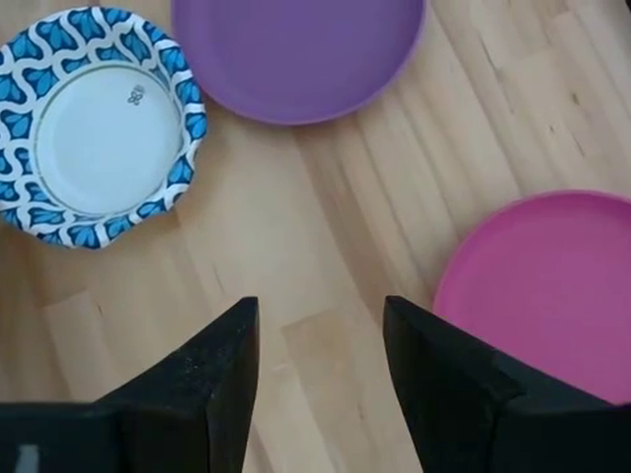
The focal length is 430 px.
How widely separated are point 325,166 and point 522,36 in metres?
0.185

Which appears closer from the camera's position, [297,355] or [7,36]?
[297,355]

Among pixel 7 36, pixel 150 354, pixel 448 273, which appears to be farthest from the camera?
pixel 7 36

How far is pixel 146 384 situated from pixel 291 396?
0.933ft

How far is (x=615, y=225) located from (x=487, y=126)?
114 millimetres

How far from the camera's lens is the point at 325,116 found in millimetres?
319

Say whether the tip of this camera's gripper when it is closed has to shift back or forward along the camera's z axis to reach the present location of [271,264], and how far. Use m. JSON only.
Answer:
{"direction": "forward", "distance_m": 0.226}

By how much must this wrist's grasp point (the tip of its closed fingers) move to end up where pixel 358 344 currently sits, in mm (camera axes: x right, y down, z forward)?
(29, 64, 218)

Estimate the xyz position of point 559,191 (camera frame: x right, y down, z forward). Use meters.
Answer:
(0.170, -0.032, 0.308)

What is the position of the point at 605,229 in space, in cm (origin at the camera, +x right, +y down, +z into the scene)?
(20.8, -0.5, 31.8)

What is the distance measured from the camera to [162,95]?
34.3cm

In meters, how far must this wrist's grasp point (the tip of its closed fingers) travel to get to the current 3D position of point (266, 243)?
0.232

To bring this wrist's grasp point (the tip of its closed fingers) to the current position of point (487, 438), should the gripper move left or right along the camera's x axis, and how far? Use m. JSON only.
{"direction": "right", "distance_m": 0.022}

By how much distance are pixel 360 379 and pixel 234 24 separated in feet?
0.990

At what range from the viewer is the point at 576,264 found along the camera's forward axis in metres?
0.324

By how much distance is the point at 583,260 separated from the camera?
32.4 centimetres

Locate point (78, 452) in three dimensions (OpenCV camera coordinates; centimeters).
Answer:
(-2.0, 1.8, 3.4)

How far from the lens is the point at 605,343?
1.045 feet

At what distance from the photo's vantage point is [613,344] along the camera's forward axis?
31.8cm

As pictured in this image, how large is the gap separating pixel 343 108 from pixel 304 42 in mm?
72

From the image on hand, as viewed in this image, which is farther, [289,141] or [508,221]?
[289,141]

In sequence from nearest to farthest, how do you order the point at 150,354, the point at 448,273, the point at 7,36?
the point at 448,273 < the point at 150,354 < the point at 7,36

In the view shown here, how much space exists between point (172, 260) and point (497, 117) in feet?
0.918

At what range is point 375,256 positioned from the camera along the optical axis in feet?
1.092

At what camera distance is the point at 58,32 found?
318mm

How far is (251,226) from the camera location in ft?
1.110
